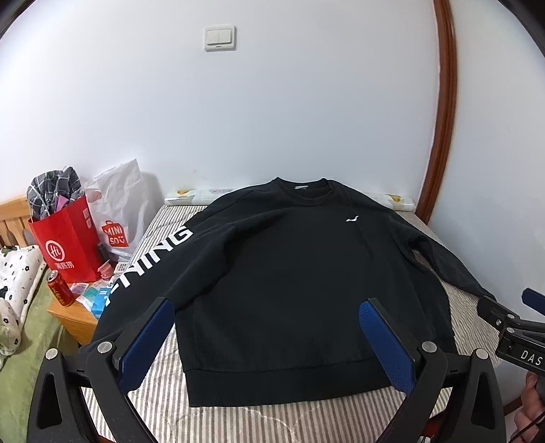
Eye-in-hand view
In camera coordinates, the spot at pixel column 151, row 157 has a depth of 59 centimeters.
Measured from the camera, the white plastic bag located at column 121, row 209 is 53 centimeters away.
For the spot at pixel column 311, row 249 versus the black sweatshirt located at column 288, row 274, the deeper object is the spot at pixel column 311, row 249.
